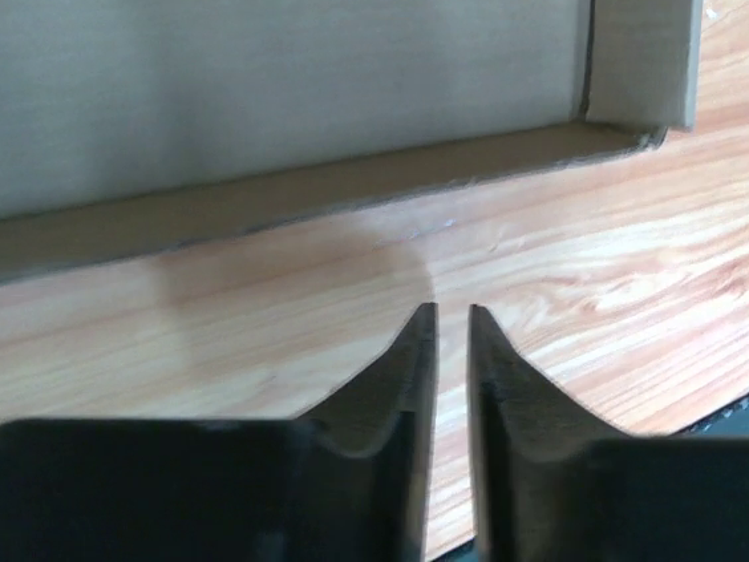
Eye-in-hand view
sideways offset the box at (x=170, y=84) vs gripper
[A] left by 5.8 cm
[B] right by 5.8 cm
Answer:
A
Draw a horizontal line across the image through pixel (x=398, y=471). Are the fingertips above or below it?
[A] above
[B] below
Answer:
A
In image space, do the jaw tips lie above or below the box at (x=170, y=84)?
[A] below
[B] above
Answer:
A
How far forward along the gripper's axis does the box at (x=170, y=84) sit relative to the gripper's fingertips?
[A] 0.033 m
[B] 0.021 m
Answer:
B
